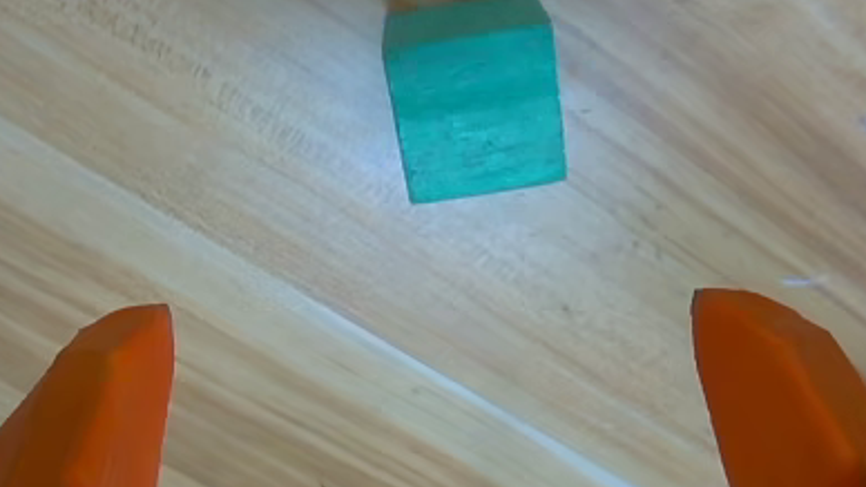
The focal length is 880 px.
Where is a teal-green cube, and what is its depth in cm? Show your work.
Location: (474, 83)
Edge pixels: (392, 111), (555, 83)
Span in pixels = √((555 − 392)² + (111 − 83)²) = 165 px
Real span ≈ 3.9 cm
Depth = focal length × real span ÷ span in pixels = 880 × 3.9 ÷ 165 = 20.8 cm
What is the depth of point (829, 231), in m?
0.268
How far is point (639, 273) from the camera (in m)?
0.277
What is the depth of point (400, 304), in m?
0.286
